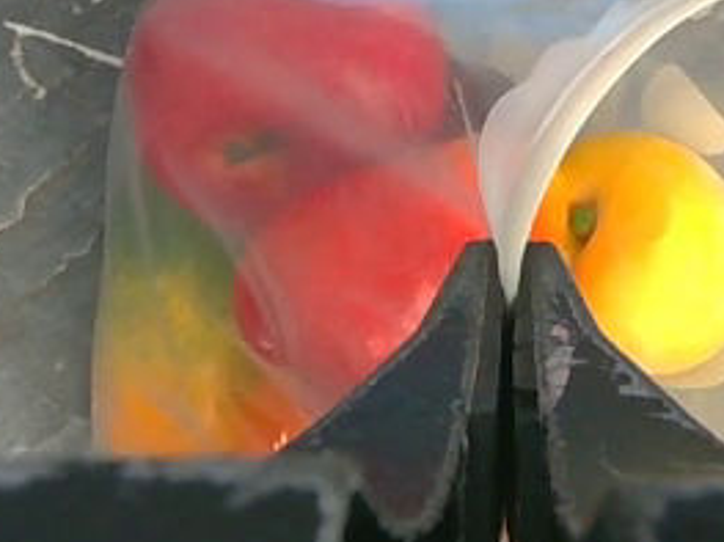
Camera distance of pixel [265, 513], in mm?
35

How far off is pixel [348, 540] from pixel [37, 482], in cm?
1.0

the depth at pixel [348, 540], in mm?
38

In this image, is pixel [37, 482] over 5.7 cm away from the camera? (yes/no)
no

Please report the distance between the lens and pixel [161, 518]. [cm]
3.6

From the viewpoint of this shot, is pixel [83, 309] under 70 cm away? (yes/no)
yes

